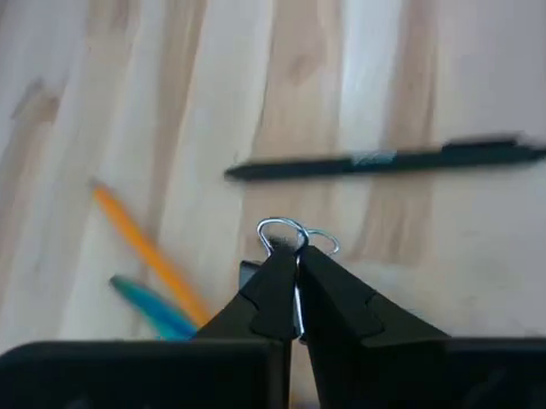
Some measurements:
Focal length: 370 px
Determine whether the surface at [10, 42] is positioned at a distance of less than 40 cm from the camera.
Yes

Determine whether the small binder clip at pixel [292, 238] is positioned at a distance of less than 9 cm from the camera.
No

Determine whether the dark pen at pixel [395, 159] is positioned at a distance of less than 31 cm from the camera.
Yes

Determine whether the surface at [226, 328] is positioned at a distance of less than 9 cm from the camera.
Yes

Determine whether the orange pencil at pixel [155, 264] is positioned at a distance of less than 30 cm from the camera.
Yes

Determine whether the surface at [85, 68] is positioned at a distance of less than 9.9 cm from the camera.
No

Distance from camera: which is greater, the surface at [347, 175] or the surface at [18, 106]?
The surface at [18, 106]

